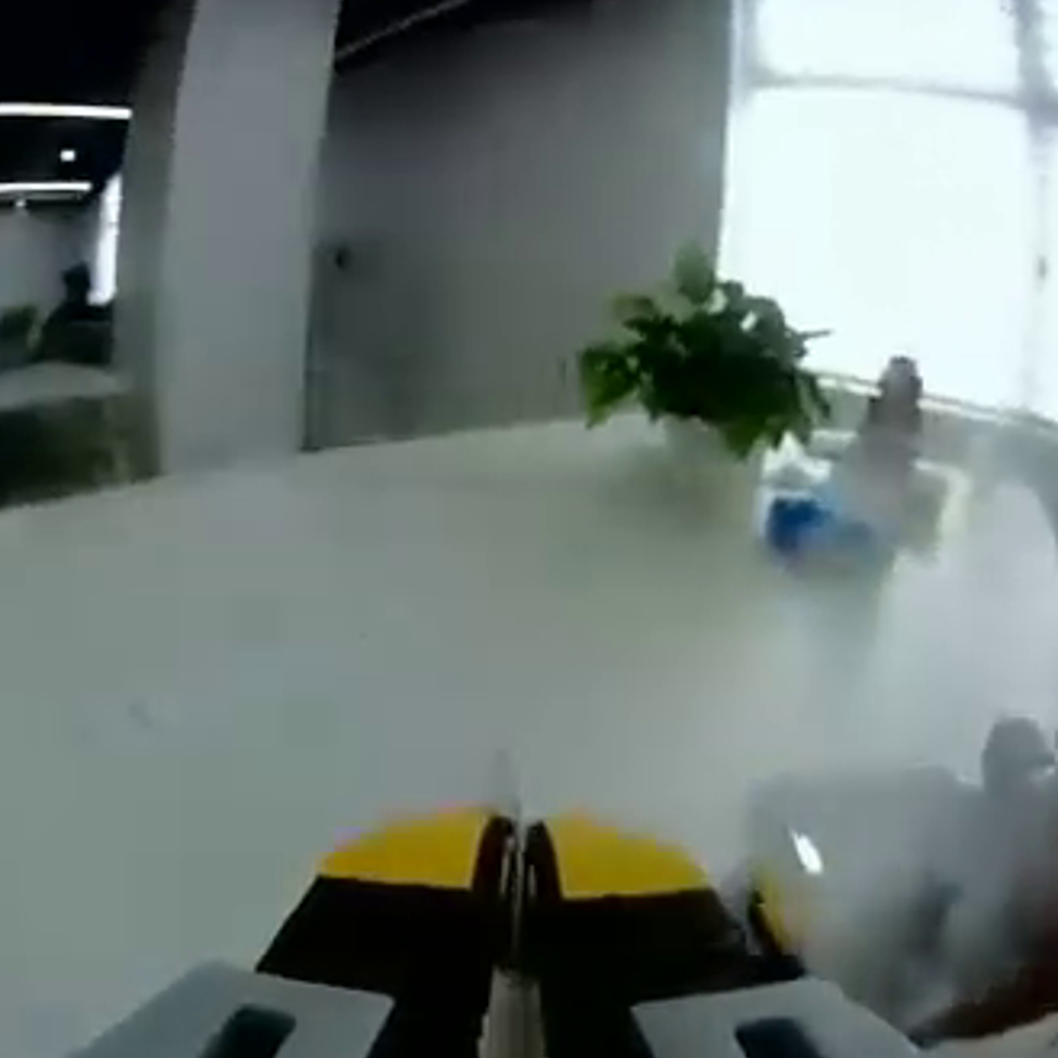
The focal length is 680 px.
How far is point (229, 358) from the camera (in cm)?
253.4
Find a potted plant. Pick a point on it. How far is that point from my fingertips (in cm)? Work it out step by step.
Where the fingertips would meet: at (508, 772), depth ≈ 12.4 cm
Potted plant: at (705, 352), depth ≈ 97.8 cm
Forward = object depth - fingertip depth = 97.8 - 12.4 = 85.4 cm
Right of the fingertips ≈ 27.8 cm
Down from the fingertips ≈ -28.6 cm
Distance = √(forward² + right² + down²) = √(85.4² + 27.8² + (-28.6)²) = 94.3 cm
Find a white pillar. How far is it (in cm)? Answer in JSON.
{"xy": [236, 78], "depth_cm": 214.7}
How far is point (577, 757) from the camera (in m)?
0.413
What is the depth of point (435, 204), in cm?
296.7
